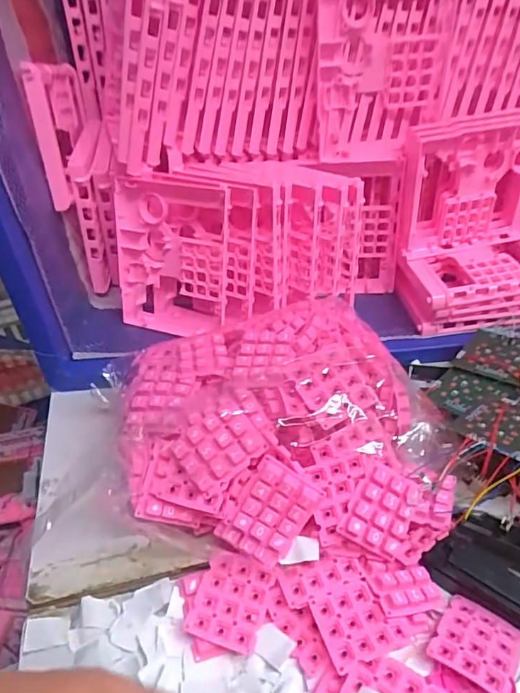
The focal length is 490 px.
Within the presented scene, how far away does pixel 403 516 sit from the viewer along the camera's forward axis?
13.53 inches

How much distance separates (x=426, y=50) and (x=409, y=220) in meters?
0.17

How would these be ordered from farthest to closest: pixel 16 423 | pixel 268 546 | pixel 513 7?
1. pixel 16 423
2. pixel 513 7
3. pixel 268 546

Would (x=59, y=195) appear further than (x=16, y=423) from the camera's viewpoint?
No

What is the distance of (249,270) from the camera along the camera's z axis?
0.52 m

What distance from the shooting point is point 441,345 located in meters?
0.53

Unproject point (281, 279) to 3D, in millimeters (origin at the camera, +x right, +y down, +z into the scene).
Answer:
(23, -70, 522)

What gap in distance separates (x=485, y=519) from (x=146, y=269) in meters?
0.42

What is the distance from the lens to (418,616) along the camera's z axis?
331 millimetres

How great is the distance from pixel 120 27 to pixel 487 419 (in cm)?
49.2

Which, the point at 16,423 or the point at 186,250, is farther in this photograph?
the point at 16,423

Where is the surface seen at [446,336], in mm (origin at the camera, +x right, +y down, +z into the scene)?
(211, -10, 542)

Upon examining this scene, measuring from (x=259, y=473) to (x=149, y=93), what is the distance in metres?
0.36

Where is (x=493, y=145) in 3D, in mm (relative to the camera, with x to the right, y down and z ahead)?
(243, -208, 508)

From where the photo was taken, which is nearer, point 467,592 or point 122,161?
point 467,592

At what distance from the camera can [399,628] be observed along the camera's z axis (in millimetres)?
318

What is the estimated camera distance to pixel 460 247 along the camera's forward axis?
56.0cm

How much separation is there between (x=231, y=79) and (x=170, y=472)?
0.39 m

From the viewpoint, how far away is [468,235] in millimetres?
570

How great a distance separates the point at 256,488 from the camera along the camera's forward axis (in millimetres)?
333

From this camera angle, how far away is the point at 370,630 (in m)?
0.31

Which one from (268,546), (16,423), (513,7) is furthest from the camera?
(16,423)

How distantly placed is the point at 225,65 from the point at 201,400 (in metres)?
0.34
